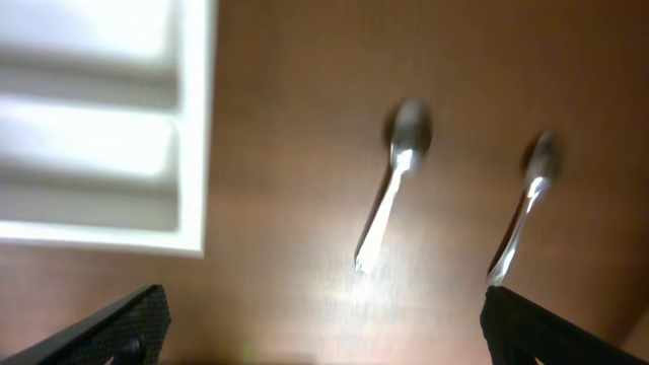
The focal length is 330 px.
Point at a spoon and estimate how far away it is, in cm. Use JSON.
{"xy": [411, 131], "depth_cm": 32.0}
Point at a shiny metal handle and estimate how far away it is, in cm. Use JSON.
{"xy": [370, 246], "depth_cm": 36.8}
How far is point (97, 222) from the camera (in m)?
0.31
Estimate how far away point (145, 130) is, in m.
0.29
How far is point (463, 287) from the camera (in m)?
0.41
